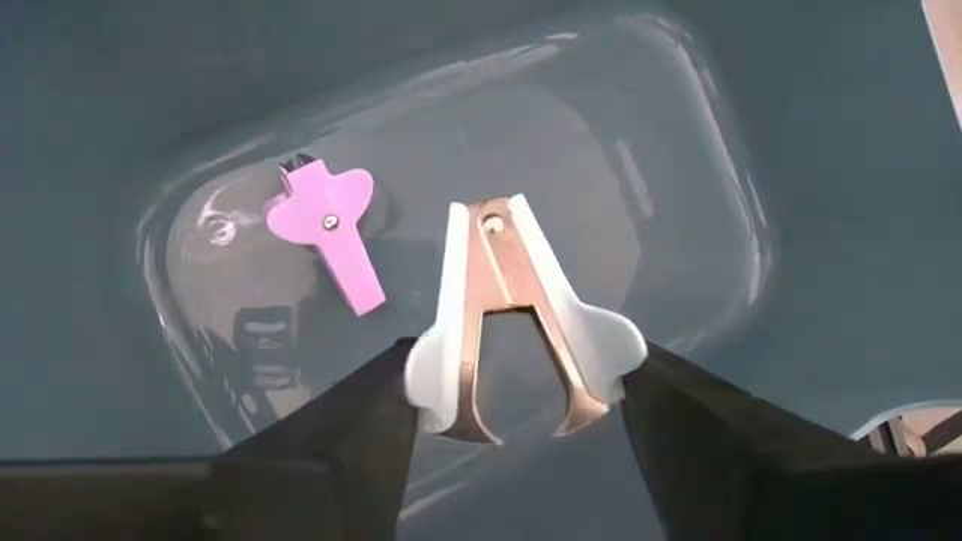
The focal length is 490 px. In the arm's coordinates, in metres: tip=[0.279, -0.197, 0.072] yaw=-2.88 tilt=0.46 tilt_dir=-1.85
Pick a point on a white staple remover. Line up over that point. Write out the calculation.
White staple remover: at (517, 268)
Spot straight below the gripper: (524, 358)
Gap right in the picture ≈ -0.005 m
Gap up in the picture ≈ 0.020 m
Picture right, in the arm's axes = (cos(yaw), sin(yaw)) = (cos(-2.88), sin(-2.88)) = (-0.966, -0.259)
Picture up, in the arm's axes = (-sin(yaw), cos(yaw)) = (0.259, -0.966)
Move = gap right × picture right + gap up × picture up = -0.005 × (-0.966, -0.259) + 0.020 × (0.259, -0.966) = (0.010, -0.018) m
New position = tip + move = (0.279, -0.197) + (0.010, -0.018) = (0.289, -0.215) m
Length of the move = √(0.010² + (-0.018)²) = 0.021 m
Lined up already (within 0.02 m)? 0.021 ≥ 0.02, so no
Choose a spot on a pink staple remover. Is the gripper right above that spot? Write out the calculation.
Pink staple remover: at (334, 226)
Spot straight below the gripper: (524, 358)
Gap right in the picture ≈ -0.044 m
Gap up in the picture ≈ 0.034 m
Picture right, in the arm's axes = (cos(yaw), sin(yaw)) = (cos(-2.88), sin(-2.88)) = (-0.966, -0.259)
Picture up, in the arm's axes = (-sin(yaw), cos(yaw)) = (0.259, -0.966)
Move = gap right × picture right + gap up × picture up = -0.044 × (-0.966, -0.259) + 0.034 × (0.259, -0.966) = (0.051, -0.021) m
New position = tip + move = (0.279, -0.197) + (0.051, -0.021) = (0.330, -0.218) m
Length of the move = √(0.051² + (-0.021)²) = 0.055 m
Lined up (within 0.02 m)? 0.055 ≥ 0.02, so no
